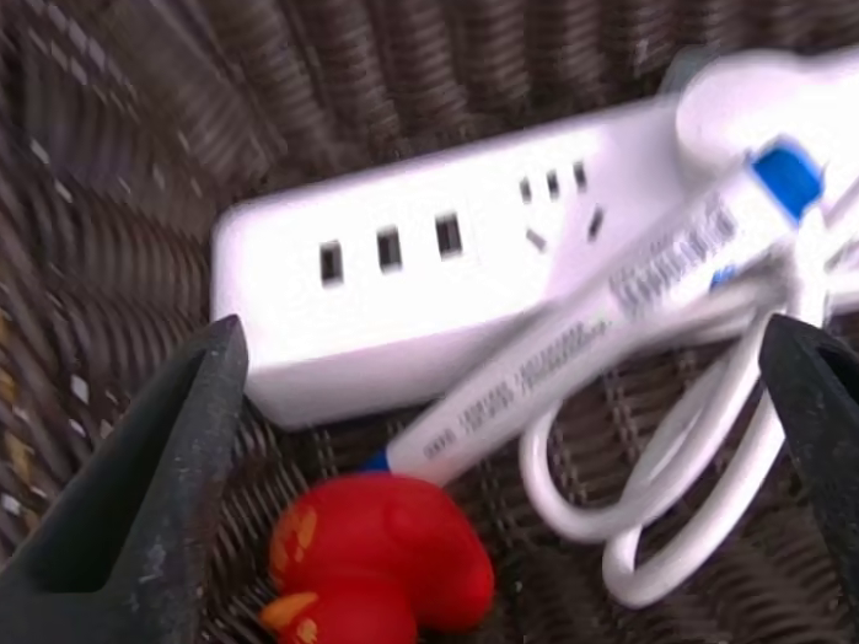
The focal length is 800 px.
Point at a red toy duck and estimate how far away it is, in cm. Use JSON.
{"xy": [381, 570], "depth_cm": 16.5}
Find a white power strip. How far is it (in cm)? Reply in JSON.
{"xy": [392, 263], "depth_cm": 18.1}
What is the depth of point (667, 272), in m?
0.146
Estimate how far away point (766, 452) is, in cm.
14.6
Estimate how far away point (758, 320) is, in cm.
15.2
